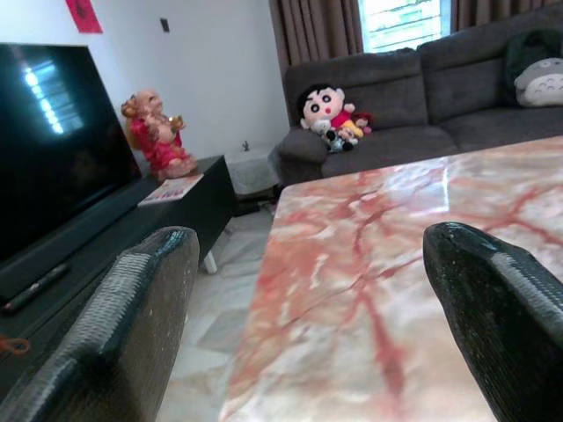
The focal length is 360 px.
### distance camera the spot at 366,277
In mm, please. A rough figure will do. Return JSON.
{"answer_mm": 440}

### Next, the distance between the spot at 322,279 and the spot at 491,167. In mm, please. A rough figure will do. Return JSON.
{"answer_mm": 422}

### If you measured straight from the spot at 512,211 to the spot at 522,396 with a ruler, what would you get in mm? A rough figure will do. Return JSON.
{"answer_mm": 520}

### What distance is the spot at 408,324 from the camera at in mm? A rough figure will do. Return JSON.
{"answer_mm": 354}

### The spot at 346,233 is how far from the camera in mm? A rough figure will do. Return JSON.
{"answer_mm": 553}

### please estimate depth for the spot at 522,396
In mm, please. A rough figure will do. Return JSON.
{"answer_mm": 64}

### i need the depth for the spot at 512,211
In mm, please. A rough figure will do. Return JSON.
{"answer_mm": 500}

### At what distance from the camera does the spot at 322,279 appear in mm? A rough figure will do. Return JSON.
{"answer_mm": 458}

